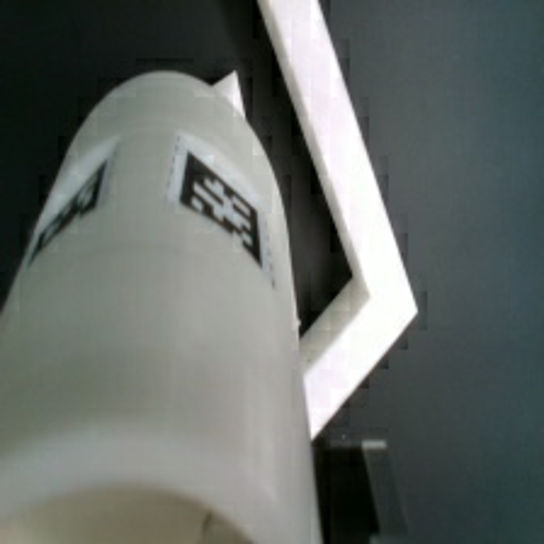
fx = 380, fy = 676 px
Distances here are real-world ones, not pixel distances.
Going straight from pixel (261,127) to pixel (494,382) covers 179 mm.
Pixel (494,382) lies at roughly 253 mm from the camera.
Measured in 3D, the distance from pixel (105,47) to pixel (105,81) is 10 mm.
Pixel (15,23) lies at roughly 194 mm from the camera.
